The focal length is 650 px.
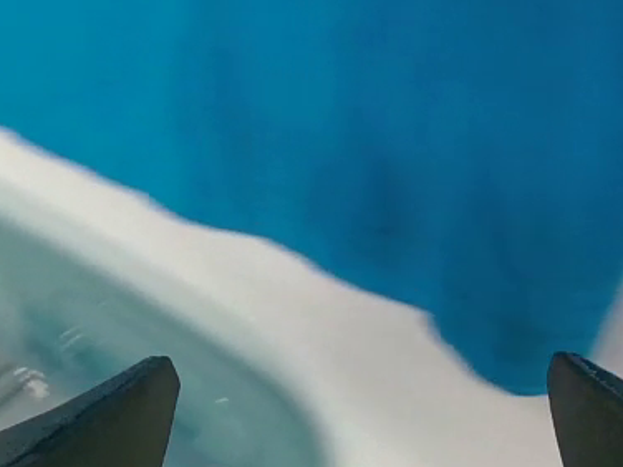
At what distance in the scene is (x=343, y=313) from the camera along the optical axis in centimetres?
24.5

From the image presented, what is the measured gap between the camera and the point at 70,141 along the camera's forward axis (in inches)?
11.67

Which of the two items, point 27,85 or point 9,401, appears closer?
point 27,85

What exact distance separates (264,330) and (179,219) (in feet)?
0.198

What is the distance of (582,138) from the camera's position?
0.485ft

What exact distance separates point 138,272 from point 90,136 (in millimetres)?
79

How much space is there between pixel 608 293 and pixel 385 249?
0.071 meters

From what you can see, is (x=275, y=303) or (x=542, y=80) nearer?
(x=542, y=80)

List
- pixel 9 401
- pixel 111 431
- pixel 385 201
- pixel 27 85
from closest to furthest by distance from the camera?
1. pixel 111 431
2. pixel 385 201
3. pixel 27 85
4. pixel 9 401

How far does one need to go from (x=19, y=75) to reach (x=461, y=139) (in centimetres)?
20.9

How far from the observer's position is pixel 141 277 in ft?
1.098

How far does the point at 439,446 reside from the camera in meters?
0.253

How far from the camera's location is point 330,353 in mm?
265

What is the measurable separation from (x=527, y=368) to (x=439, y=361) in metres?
0.039

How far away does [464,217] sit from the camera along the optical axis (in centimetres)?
18.1

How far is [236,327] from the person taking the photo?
0.302m

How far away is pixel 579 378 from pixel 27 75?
0.842ft

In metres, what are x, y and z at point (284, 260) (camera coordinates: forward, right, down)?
(0.251, -0.010, 0.011)

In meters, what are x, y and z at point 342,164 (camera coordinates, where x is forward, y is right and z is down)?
(0.201, 0.010, -0.021)

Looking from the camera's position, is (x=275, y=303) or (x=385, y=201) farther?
(x=275, y=303)

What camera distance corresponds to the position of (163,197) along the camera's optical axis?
0.904 ft

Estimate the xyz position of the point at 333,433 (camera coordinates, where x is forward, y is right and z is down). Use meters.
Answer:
(0.300, 0.011, 0.095)

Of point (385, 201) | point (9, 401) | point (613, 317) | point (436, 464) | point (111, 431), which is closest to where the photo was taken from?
point (111, 431)
